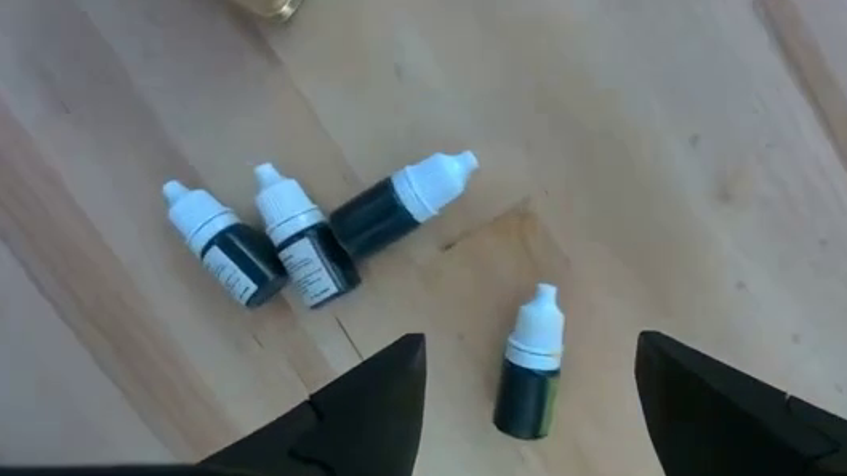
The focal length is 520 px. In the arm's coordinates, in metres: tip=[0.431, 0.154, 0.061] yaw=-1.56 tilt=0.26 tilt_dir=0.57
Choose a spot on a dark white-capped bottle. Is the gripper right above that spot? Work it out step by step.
Dark white-capped bottle: at (529, 371)
Where the gripper would land: (553, 306)
Error right in the picture ≈ -0.006 m
Error up in the picture ≈ -0.020 m
Picture right, in the arm's axes = (cos(yaw), sin(yaw)) = (cos(-1.56), sin(-1.56)) = (0.011, -1.000)
Picture up, in the arm's axes = (-sin(yaw), cos(yaw)) = (1.000, 0.011)
Move = error right · picture right + error up · picture up = -0.006 · (0.011, -1.000) + (-0.020) · (1.000, 0.011) = (-0.020, 0.006) m
Goal = tip + move = (0.431, 0.154) + (-0.020, 0.006) = (0.411, 0.160) m
Distance to move = √((-0.020)² + 0.006²) = 0.021 m
Lined up (within 0.02 m)? 0.021 ≥ 0.02, so no
